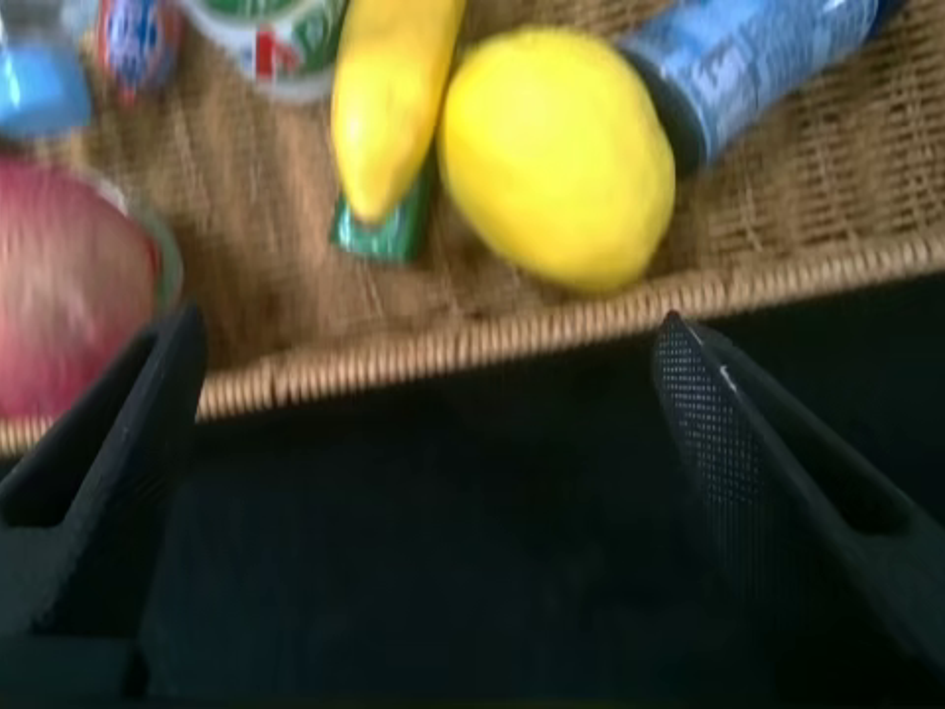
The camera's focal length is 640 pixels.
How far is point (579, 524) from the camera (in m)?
0.243
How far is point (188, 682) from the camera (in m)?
0.268
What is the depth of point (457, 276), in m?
0.241
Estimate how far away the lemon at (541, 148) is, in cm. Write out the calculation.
Physical size ≈ 7.1 cm
Opposite edges: (444, 116), (674, 193)
Size in pixels = √((674 − 444)² + (193 − 116)²) = 243 px
Depth = focal length × physical size / size in pixels = 640 × 7.1 / 243 = 18.7 cm
